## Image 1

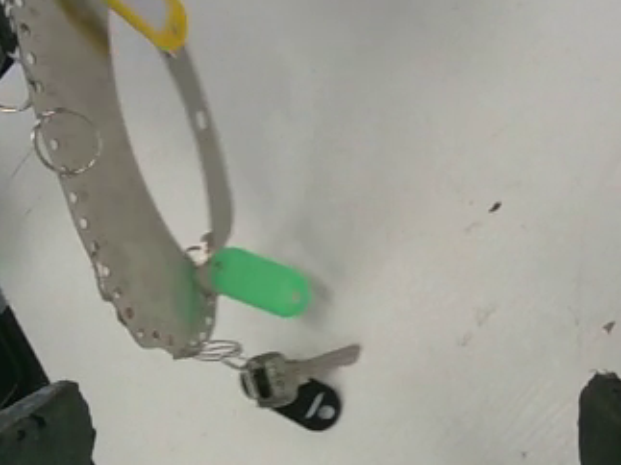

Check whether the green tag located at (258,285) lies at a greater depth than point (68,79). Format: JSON {"answer": true}
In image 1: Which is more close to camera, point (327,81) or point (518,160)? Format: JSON {"answer": "point (518,160)"}
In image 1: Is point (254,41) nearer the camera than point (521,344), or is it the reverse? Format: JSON {"answer": "point (521,344)"}
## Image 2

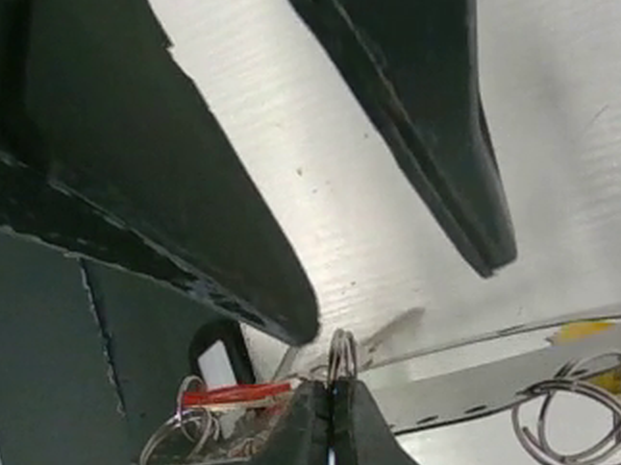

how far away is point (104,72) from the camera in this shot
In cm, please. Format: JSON {"answer_cm": 11.9}
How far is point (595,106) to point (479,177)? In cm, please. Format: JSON {"answer_cm": 18.8}
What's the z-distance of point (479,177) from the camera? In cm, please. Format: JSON {"answer_cm": 11.5}
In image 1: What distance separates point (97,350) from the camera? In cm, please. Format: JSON {"answer_cm": 47.5}
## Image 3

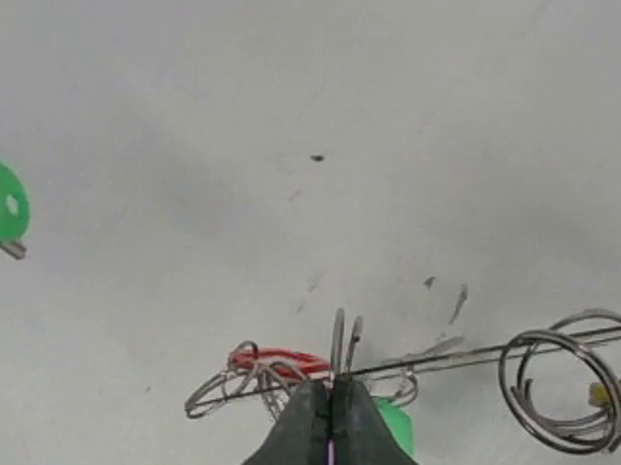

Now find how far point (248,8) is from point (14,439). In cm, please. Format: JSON {"answer_cm": 24.7}
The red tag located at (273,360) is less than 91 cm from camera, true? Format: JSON {"answer": true}
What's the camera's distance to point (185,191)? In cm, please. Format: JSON {"answer_cm": 41.2}
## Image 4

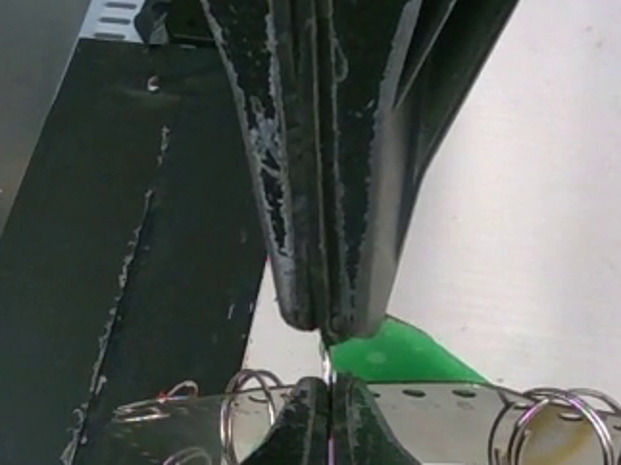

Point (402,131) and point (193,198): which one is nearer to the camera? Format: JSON {"answer": "point (402,131)"}
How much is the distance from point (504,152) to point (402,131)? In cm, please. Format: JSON {"answer_cm": 29.4}
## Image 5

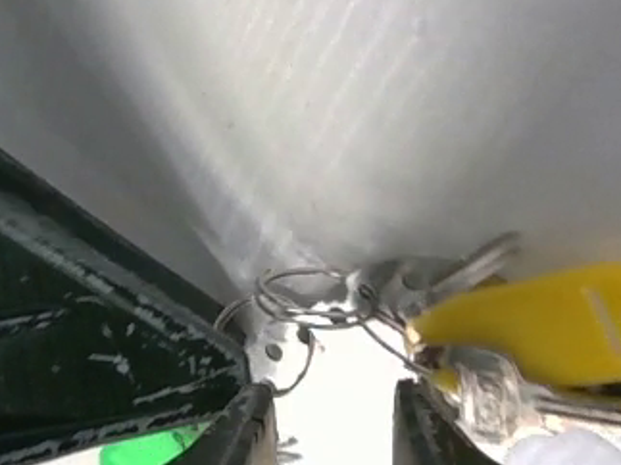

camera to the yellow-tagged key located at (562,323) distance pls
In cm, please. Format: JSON {"answer_cm": 13.3}
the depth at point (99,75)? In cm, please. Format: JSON {"answer_cm": 17.2}
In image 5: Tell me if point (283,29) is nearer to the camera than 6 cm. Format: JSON {"answer": false}
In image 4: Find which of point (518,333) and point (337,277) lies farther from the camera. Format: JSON {"answer": "point (518,333)"}
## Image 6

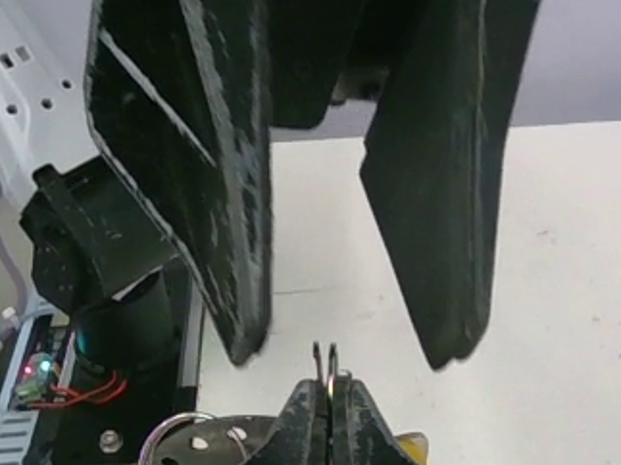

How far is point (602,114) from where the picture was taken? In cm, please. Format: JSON {"answer_cm": 80.4}
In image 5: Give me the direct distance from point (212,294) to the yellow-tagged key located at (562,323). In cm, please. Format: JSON {"answer_cm": 7.7}
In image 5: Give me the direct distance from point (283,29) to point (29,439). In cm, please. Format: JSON {"answer_cm": 8.3}
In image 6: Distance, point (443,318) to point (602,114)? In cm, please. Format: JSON {"answer_cm": 69.6}
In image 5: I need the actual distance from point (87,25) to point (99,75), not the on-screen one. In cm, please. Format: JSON {"answer_cm": 1.0}
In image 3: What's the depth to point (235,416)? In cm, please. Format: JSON {"answer_cm": 37.5}
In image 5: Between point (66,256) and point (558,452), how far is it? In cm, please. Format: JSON {"answer_cm": 9.4}
